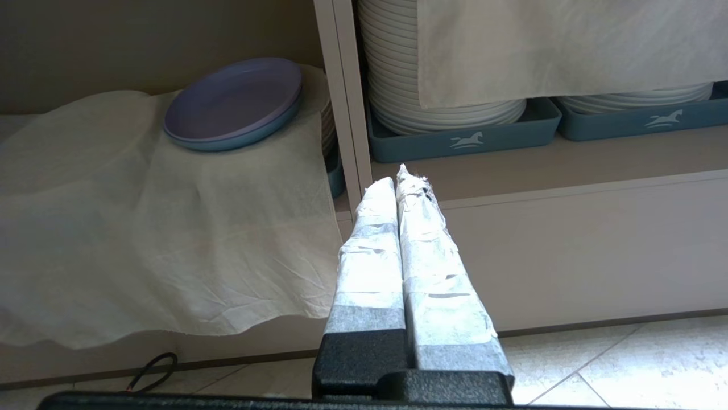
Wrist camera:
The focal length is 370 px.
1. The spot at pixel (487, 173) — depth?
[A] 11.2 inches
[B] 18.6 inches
B
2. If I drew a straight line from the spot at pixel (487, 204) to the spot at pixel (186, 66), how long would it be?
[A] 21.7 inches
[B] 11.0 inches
A
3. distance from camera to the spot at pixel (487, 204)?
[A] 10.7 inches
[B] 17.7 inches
B
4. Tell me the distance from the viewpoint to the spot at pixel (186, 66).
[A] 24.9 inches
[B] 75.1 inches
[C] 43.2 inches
A
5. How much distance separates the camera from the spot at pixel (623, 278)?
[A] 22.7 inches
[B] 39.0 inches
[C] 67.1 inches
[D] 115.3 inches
A
